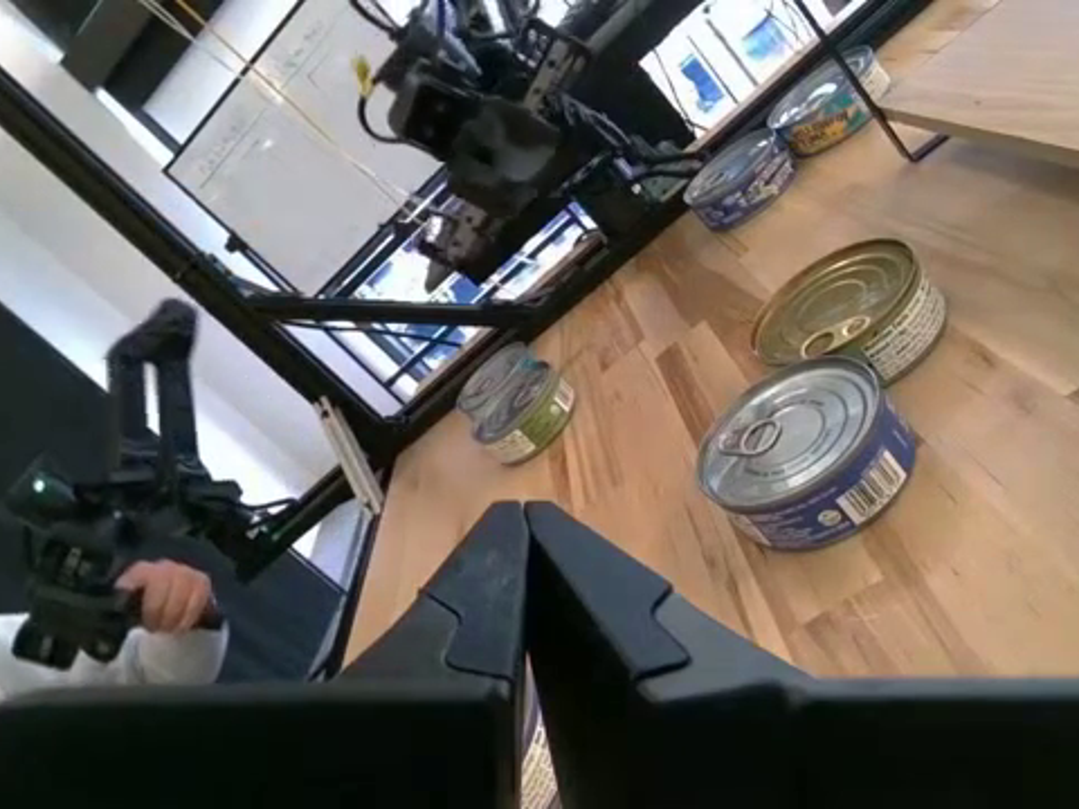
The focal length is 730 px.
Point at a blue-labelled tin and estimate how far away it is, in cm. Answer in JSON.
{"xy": [810, 448], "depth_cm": 29.9}
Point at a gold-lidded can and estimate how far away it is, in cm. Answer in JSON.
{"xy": [859, 306], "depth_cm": 34.6}
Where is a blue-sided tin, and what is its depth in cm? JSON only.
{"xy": [745, 178], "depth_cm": 56.7}
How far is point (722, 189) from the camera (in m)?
0.578
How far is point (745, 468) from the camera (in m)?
0.318
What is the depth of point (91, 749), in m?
0.035
